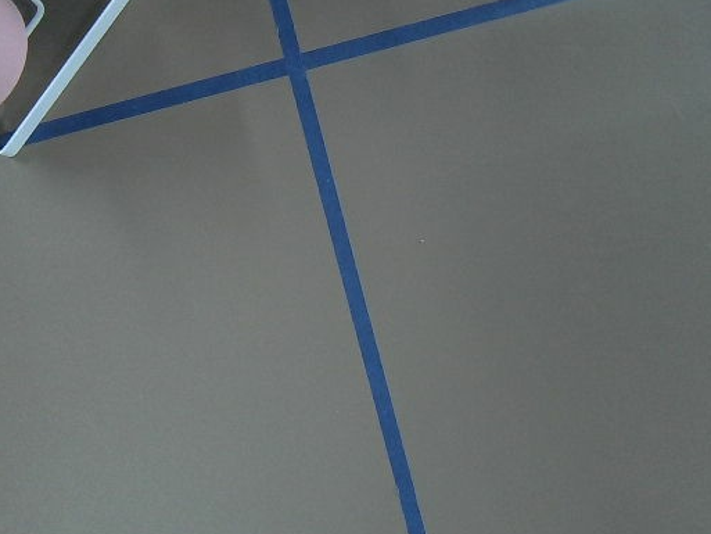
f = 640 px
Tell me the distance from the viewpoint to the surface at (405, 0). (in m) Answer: Roughly 0.361 metres
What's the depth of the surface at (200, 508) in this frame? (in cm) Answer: Roughly 37.3 centimetres
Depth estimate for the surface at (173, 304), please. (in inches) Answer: Roughly 14.4 inches
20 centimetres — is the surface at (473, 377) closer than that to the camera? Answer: No
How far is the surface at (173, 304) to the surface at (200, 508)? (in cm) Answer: Roughly 12.0 centimetres
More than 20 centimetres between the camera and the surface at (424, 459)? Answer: Yes
